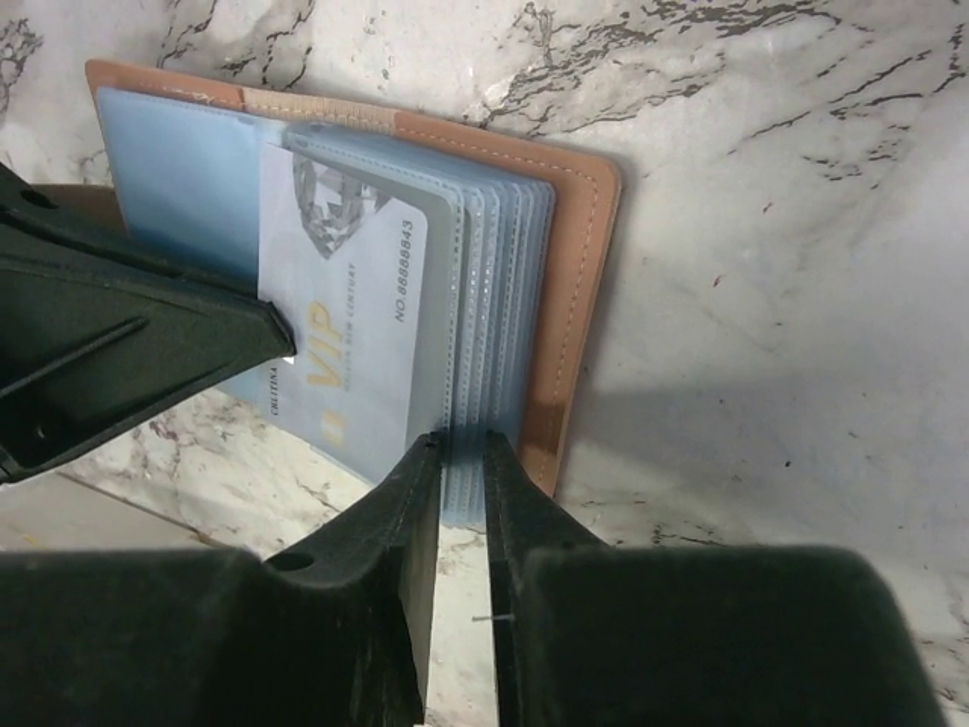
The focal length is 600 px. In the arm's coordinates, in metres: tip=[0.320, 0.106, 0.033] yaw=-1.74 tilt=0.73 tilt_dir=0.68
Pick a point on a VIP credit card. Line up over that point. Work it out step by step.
VIP credit card: pixel (341, 243)
Going straight down, the gripper lands at: (466, 445)
Error right in the picture ≈ -0.030 m
Error up in the picture ≈ 0.050 m
Picture right, in the arm's axes = (cos(yaw), sin(yaw)) = (cos(-1.74), sin(-1.74)) = (-0.168, -0.986)
Picture up, in the arm's axes = (-sin(yaw), cos(yaw)) = (0.986, -0.168)
Move = error right × picture right + error up × picture up = -0.030 × (-0.168, -0.986) + 0.050 × (0.986, -0.168) = (0.054, 0.021) m
Goal = tip + move = (0.320, 0.106) + (0.054, 0.021) = (0.374, 0.127) m
Length of the move = √(0.054² + 0.021²) = 0.058 m
Already lined up (within 0.02 m)? 0.058 ≥ 0.02, so no
